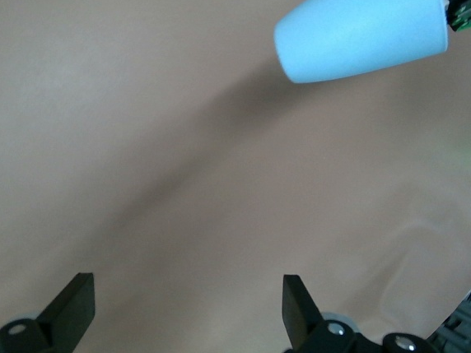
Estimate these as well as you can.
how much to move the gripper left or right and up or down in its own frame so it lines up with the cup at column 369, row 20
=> right: 13.3 centimetres, up: 16.2 centimetres
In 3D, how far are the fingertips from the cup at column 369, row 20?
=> 23.0 centimetres
